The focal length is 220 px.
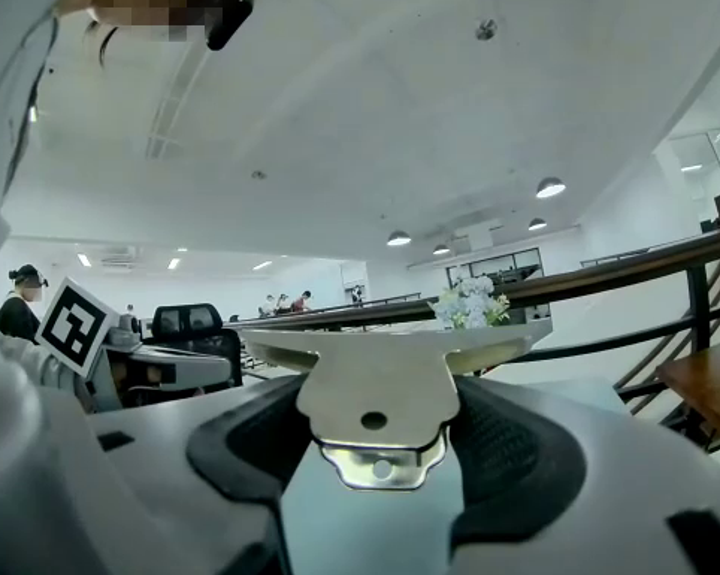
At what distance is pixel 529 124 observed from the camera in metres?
2.395

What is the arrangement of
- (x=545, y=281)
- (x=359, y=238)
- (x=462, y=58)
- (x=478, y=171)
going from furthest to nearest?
(x=359, y=238)
(x=478, y=171)
(x=462, y=58)
(x=545, y=281)

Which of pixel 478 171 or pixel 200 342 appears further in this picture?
pixel 478 171

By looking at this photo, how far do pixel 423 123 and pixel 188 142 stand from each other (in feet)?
10.702

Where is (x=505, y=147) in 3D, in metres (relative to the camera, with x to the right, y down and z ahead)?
(2.480, -2.396, 2.948)

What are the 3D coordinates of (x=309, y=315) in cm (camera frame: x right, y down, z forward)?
(-25.9, 14.8, 116.5)

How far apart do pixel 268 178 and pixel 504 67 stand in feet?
12.279

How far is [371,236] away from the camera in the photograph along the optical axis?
5.306 m

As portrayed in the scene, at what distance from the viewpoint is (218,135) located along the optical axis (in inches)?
91.24

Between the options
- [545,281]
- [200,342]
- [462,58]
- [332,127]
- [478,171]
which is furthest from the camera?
[478,171]

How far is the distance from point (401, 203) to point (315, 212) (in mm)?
1843

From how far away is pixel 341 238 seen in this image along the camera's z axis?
15.517 feet

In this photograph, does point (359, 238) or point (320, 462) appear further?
point (359, 238)

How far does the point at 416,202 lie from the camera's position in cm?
460.1

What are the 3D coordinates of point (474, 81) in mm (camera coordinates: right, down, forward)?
(1387, -2578, 1927)

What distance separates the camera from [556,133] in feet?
7.852

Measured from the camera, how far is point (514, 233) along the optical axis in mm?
5241

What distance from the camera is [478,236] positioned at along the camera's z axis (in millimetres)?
5368

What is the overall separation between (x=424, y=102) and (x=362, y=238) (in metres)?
3.185

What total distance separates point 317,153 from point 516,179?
3.977m

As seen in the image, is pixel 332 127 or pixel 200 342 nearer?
pixel 200 342

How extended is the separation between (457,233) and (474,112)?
3565 mm

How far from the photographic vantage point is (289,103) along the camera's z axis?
6.983 ft
